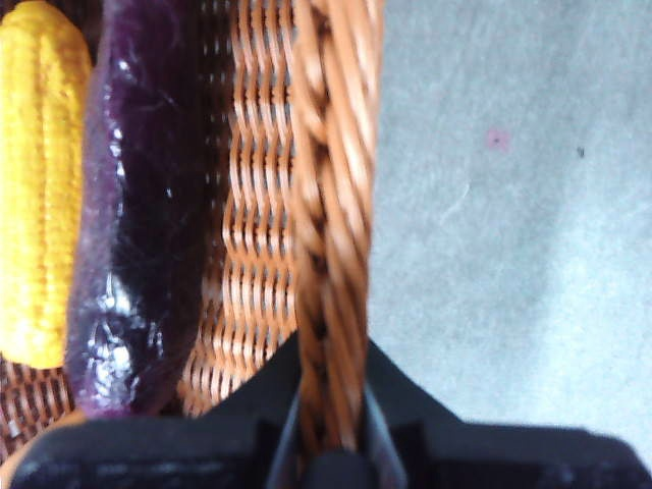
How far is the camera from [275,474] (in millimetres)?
66

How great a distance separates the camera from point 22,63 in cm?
16.1

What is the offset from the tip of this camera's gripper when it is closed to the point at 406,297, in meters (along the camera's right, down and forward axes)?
(0.038, 0.000, 0.123)

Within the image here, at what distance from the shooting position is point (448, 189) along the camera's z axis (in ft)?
0.761

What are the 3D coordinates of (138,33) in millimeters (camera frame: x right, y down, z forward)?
(-60, -64, 141)

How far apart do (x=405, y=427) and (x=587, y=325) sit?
192 millimetres

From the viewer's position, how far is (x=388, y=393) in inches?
3.50

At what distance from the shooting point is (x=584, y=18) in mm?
204

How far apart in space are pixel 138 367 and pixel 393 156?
0.155m

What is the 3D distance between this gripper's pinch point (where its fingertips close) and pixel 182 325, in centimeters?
6.1

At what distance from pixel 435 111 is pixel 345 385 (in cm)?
17.4

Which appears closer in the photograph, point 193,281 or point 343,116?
point 343,116

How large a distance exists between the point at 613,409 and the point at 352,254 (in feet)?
0.681

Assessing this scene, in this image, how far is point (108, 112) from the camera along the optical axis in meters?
0.141

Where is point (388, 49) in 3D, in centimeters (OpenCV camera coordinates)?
(2.7, -9.7, 23.0)

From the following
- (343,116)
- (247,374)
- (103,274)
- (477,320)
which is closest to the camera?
(343,116)

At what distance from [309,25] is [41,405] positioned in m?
0.207

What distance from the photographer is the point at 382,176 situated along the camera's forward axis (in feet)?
0.790

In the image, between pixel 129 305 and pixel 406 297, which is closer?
pixel 129 305

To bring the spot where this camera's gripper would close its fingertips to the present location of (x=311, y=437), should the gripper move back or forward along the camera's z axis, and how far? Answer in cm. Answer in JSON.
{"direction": "back", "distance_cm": 3.0}

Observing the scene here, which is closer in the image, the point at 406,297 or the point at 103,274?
the point at 103,274

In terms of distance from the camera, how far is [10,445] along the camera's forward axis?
0.198 metres

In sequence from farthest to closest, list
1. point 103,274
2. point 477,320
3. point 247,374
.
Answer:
point 477,320, point 247,374, point 103,274

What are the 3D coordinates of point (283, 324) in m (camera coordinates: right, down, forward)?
(-0.017, 0.028, 0.158)

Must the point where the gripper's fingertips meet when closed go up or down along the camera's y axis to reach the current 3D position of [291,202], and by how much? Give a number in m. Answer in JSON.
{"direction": "up", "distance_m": 0.043}

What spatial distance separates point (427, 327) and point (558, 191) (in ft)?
0.307

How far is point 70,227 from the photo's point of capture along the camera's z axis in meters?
0.169
